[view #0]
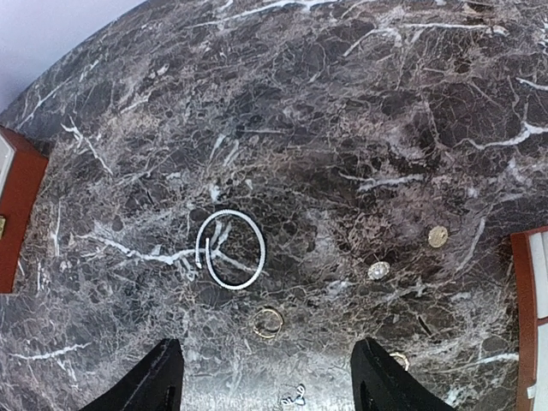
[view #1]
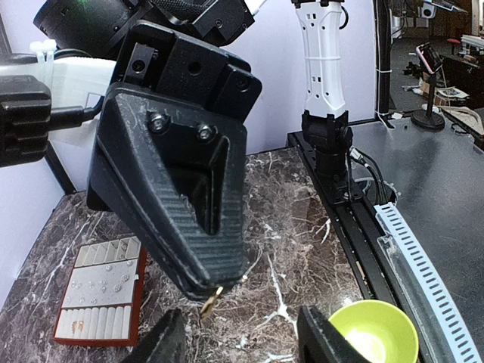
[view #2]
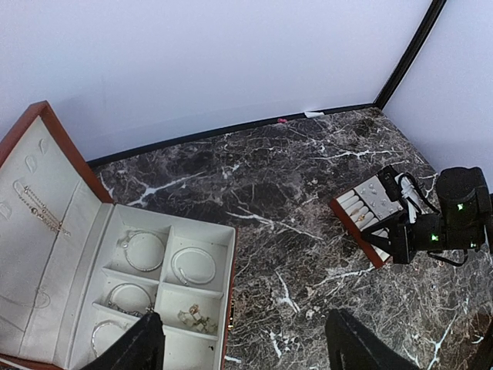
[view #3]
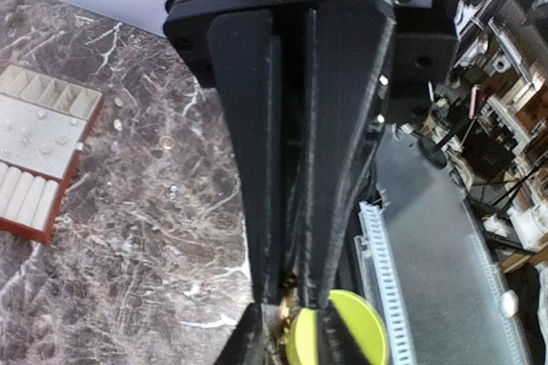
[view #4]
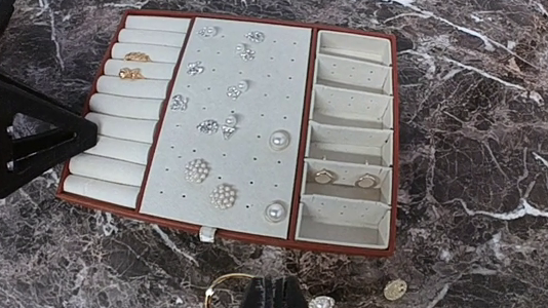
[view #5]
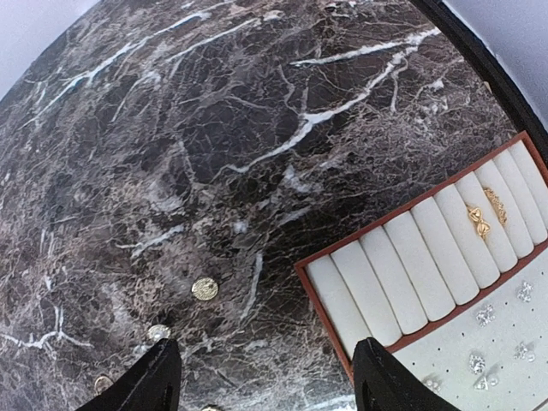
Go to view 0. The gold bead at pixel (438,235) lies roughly 0.145 meters from the fingertips.
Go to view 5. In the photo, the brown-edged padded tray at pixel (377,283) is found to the right of the gripper.
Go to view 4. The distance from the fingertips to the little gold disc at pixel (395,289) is 0.132 meters.
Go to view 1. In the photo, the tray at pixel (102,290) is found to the left of the gripper.
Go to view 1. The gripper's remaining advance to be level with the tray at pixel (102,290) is 0.196 meters.
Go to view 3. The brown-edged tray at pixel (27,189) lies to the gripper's left.
